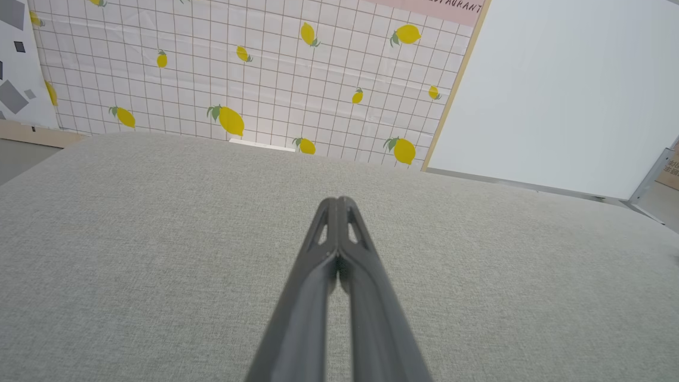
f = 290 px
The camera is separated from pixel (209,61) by 80.9 centimeters.
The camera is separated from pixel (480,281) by 28.5 centimeters.
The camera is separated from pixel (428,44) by 82.8 centimeters.
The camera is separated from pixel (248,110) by 89.2 centimeters.
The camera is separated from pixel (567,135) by 114.6 centimeters.
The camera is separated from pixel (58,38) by 74.1 centimeters.
